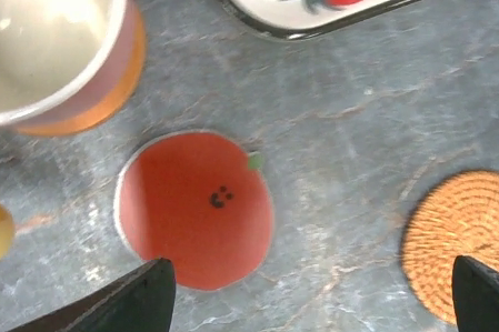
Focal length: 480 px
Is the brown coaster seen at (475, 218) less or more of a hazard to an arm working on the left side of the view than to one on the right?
less
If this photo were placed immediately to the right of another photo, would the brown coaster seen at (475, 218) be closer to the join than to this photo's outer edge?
no
